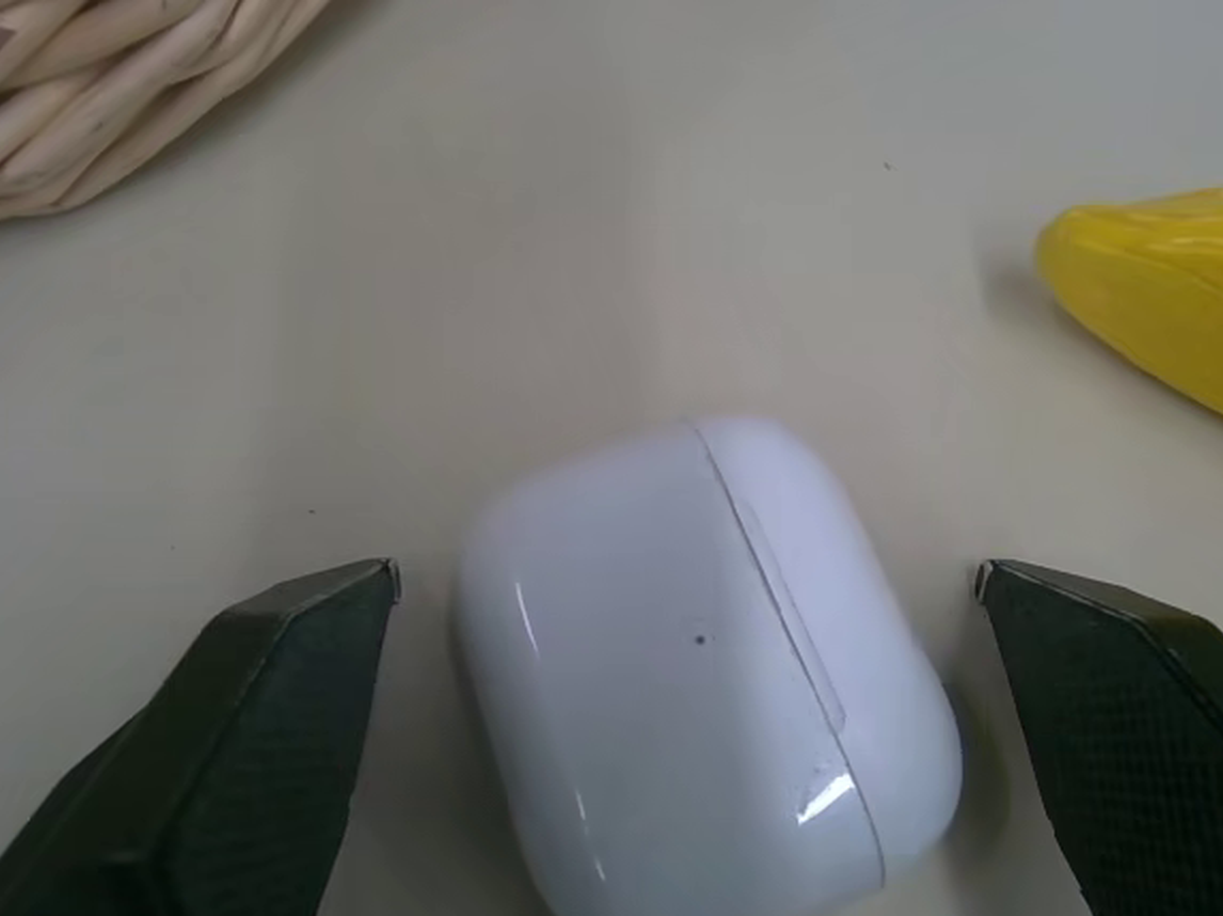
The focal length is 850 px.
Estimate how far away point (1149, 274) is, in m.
0.104
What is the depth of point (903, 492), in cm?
11.1
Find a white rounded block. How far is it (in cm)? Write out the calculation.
Position in the image: (718, 714)
Edge pixels: (499, 768), (897, 609)
Span in pixels = sqrt((897 - 499)^2 + (768 - 609)^2) = 429 px
Real span: about 4.4 cm
Distance = focal length * real span / span in pixels = 850 * 4.4 / 429 = 8.7 cm
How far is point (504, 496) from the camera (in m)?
0.095
